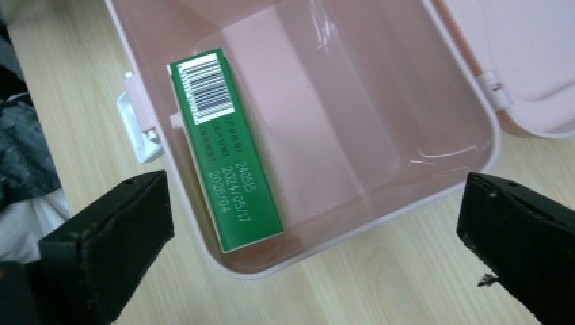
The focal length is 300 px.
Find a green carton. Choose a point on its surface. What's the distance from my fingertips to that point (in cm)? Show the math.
Where the fingertips would meet: at (310, 179), depth ≈ 11.2 cm
Green carton: at (227, 153), depth ≈ 13.3 cm
Ahead = object depth − fingertip depth = 13.3 − 11.2 = 2.1 cm
Right of the fingertips ≈ -3.6 cm
Down from the fingertips ≈ -1.0 cm
Distance = √(ahead² + right² + down²) = √(2.1² + (-3.6)² + (-1.0)²) = 4.3 cm
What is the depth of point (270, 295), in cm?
26.5
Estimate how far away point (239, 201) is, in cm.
13.0
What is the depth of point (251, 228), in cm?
12.8
